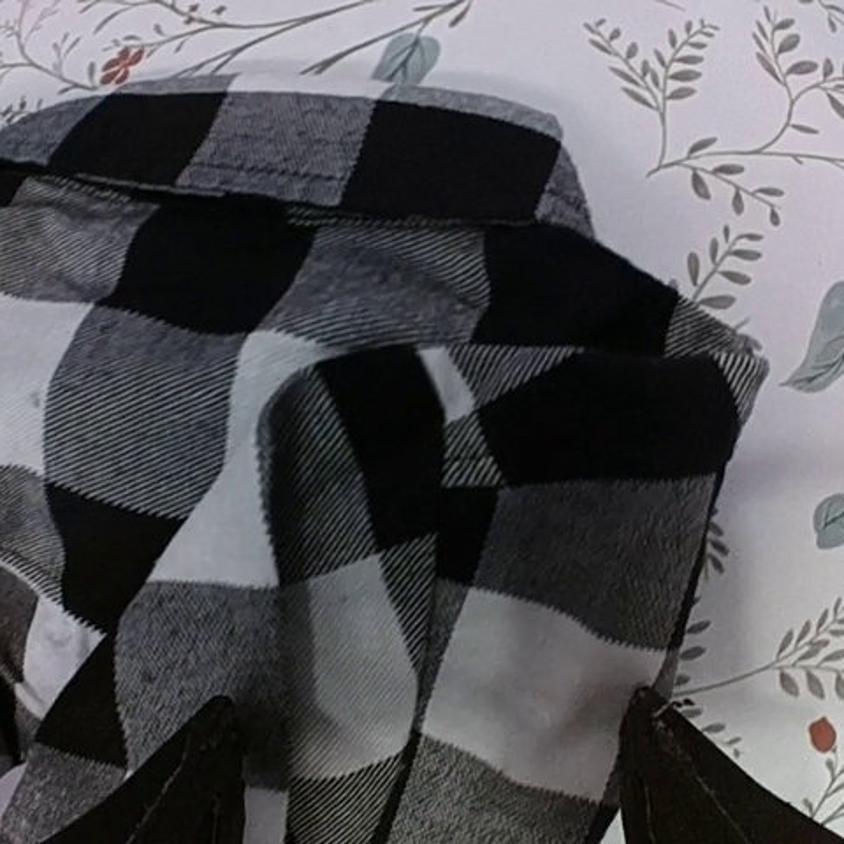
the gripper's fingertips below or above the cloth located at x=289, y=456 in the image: Below.
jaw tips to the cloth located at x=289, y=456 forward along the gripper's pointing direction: 2.5 cm.
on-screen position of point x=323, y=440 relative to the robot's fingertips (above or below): Above.
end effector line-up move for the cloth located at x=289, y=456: 2.4 cm left and 3.9 cm up.
